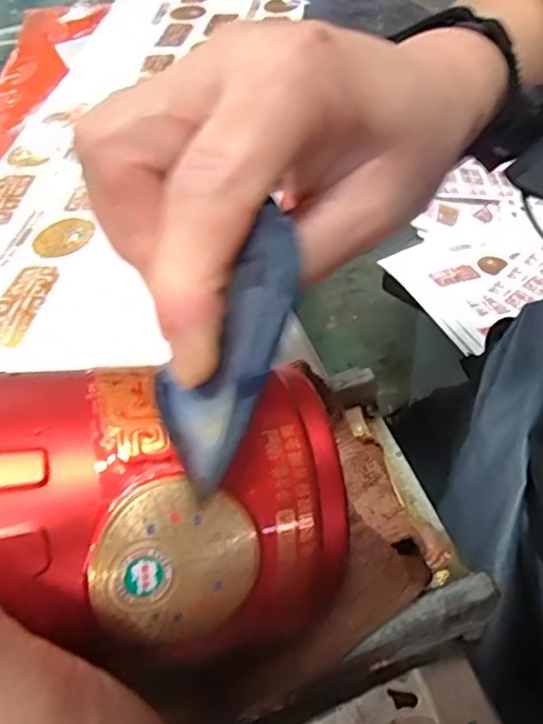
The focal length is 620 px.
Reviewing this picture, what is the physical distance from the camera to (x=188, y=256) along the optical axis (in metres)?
0.131

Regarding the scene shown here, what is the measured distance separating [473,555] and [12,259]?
0.995 ft

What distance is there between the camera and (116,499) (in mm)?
143

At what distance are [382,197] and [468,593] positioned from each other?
126 mm

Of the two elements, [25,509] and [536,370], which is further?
[536,370]

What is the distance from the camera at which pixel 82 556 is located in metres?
0.139

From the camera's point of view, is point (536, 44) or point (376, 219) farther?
point (536, 44)

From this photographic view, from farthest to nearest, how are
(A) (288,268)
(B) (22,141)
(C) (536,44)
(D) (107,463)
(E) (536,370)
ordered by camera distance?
(B) (22,141) > (E) (536,370) > (C) (536,44) > (D) (107,463) > (A) (288,268)

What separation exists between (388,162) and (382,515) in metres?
0.125

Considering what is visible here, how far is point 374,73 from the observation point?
0.150 meters

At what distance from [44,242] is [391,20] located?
2.178 meters

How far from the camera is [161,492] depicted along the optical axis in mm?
146

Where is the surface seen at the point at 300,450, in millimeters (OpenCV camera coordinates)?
(8, 22, 161)

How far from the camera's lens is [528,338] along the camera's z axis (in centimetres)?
36.2

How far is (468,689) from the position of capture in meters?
0.215

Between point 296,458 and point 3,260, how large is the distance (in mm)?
281

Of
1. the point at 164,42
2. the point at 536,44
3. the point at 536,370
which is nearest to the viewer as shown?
the point at 536,44

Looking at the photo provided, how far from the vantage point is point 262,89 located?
0.453 ft

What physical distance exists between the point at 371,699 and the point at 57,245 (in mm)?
288

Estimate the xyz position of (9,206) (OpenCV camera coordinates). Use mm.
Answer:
(-178, -107, 410)

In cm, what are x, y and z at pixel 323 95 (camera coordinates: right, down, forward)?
(1.3, -6.4, 14.1)

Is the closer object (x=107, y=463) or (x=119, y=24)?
(x=107, y=463)

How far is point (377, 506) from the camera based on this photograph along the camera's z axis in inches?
8.91
